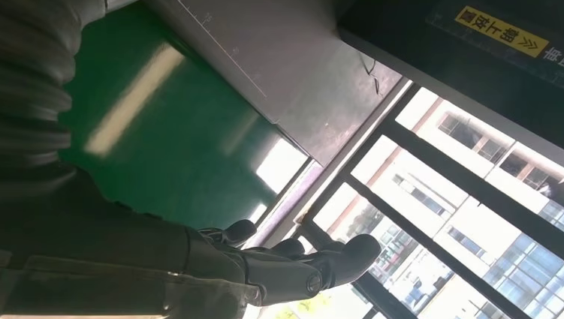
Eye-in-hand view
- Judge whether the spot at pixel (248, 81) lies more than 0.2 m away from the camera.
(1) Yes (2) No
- 1
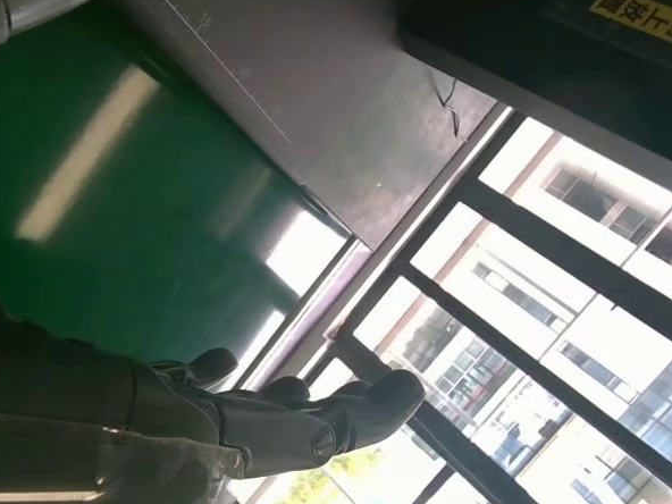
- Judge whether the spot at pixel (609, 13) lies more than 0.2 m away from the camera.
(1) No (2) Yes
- 2
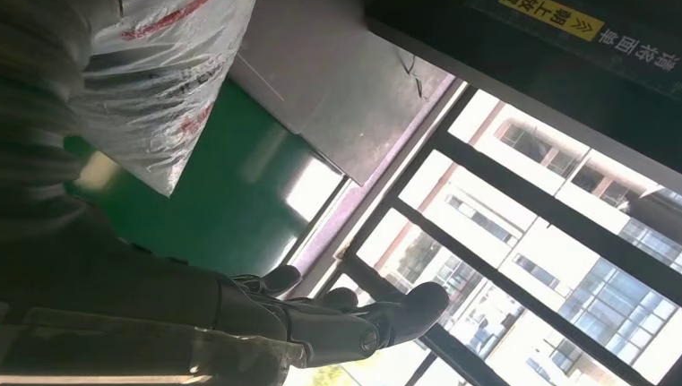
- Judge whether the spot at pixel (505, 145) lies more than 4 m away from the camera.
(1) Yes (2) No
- 2
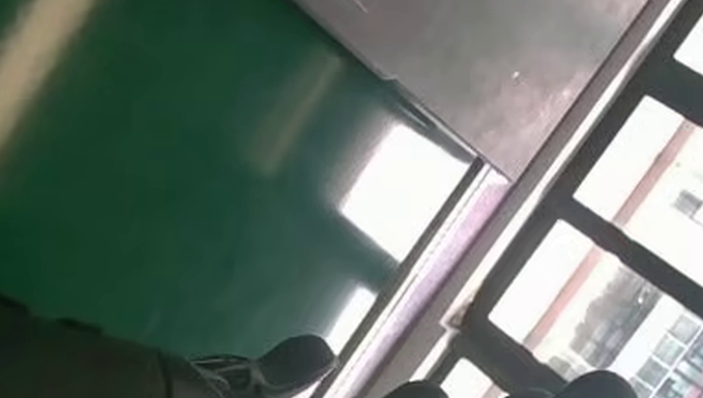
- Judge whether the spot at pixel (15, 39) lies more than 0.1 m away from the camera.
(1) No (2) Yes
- 2
